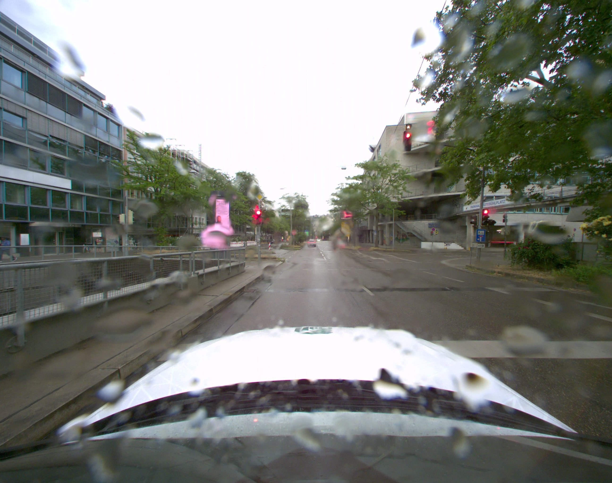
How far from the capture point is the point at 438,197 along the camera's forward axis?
128ft

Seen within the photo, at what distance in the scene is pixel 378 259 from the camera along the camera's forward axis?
63.1ft

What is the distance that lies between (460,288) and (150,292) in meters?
8.35

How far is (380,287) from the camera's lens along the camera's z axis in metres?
7.42

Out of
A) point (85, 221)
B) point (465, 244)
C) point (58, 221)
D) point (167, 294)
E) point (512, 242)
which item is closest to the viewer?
point (167, 294)

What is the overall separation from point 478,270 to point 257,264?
11996 millimetres

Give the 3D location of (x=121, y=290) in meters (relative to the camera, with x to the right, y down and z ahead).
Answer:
(-3.23, 0.84, 3.91)

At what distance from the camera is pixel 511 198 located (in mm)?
15568

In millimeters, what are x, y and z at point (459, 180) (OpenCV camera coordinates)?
(9223, -3670, 14173)

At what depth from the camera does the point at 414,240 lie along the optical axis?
4124 cm

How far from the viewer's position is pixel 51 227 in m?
20.9

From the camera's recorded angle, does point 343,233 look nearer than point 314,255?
No

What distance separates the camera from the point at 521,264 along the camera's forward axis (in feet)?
38.5

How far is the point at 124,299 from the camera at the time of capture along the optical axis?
391 cm

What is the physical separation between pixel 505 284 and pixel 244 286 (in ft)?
29.2

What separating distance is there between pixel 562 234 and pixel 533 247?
111cm

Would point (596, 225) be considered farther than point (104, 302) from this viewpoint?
Yes

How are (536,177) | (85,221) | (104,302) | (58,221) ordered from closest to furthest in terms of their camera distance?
1. (104,302)
2. (536,177)
3. (58,221)
4. (85,221)

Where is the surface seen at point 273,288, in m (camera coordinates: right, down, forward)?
(-1.23, 1.58, 7.67)

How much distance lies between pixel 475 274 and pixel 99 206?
3447 centimetres

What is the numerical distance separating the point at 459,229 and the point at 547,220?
1126 cm

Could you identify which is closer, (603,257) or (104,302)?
(104,302)

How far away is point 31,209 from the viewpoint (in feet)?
62.7
